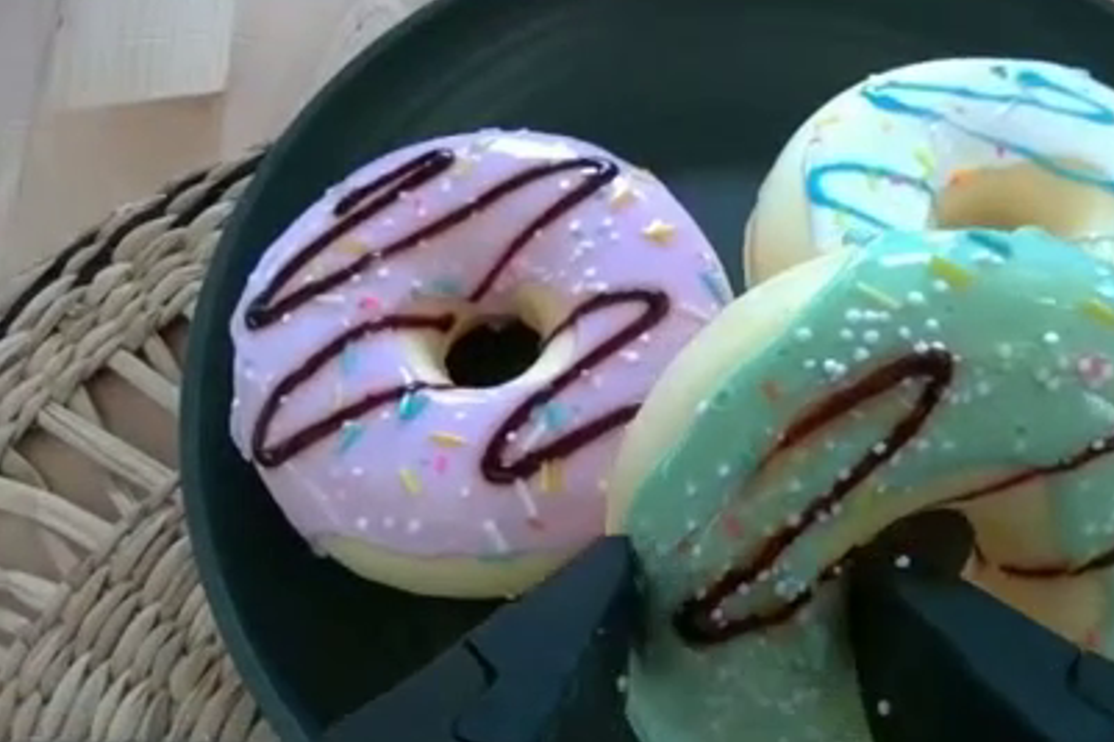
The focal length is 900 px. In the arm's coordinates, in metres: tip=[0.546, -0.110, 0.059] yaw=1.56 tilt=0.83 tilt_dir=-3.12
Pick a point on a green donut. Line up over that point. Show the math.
Green donut: at (962, 515)
Going straight down, the gripper lands at: (746, 580)
Offset right in the picture ≈ 0.023 m
Offset up in the picture ≈ 0.001 m
Picture right, in the arm's axes = (cos(yaw), sin(yaw)) = (cos(1.56), sin(1.56)) = (0.011, 1.000)
Picture up, in the arm's axes = (-sin(yaw), cos(yaw)) = (-1.000, 0.011)
Move = offset right × picture right + offset up × picture up = 0.023 × (0.011, 1.000) + 0.001 × (-1.000, 0.011) = (-0.001, 0.023) m
Goal = tip + move = (0.546, -0.110) + (-0.001, 0.023) = (0.545, -0.087) m
Distance to move = √((-0.001)² + 0.023²) = 0.023 m
Lined up before moving (within 0.02 m)? 0.023 ≥ 0.02, so no
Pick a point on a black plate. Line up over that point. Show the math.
Black plate: at (323, 607)
Going straight down, the gripper lands at: (746, 580)
Offset right in the picture ≈ -0.064 m
Offset up in the picture ≈ 0.005 m (measured parallel to the ground, though from here the point appears below the landing spot)
Picture right, in the arm's axes = (cos(yaw), sin(yaw)) = (cos(1.56), sin(1.56)) = (0.011, 1.000)
Picture up, in the arm's axes = (-sin(yaw), cos(yaw)) = (-1.000, 0.011)
Move = offset right × picture right + offset up × picture up = -0.064 × (0.011, 1.000) + 0.005 × (-1.000, 0.011) = (-0.006, -0.064) m
Goal = tip + move = (0.546, -0.110) + (-0.006, -0.064) = (0.540, -0.174) m
Distance to move = √((-0.006)² + (-0.064)²) = 0.064 m
Lined up before moving (within 0.02 m)? 0.064 ≥ 0.02, so no
